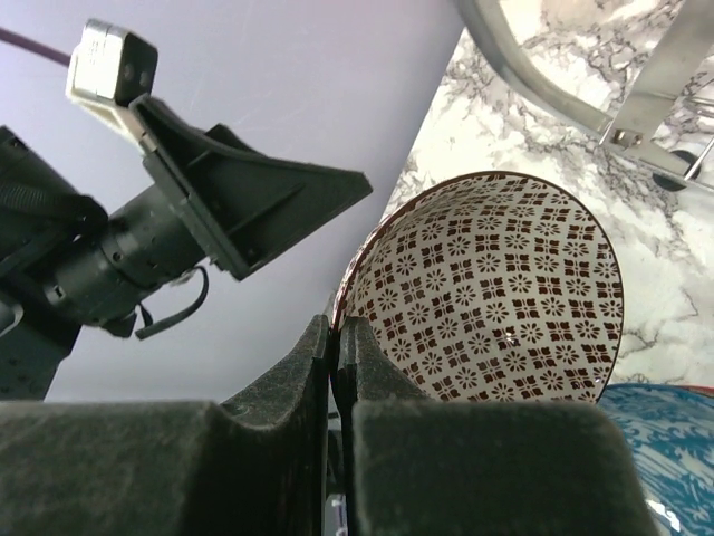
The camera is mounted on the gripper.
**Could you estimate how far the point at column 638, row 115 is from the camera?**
Approx. 22 centimeters.

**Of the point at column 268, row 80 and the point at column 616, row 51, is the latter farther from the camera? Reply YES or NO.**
NO.

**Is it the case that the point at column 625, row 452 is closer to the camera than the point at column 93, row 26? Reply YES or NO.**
YES.

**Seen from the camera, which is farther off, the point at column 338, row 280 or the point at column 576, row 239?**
The point at column 338, row 280.

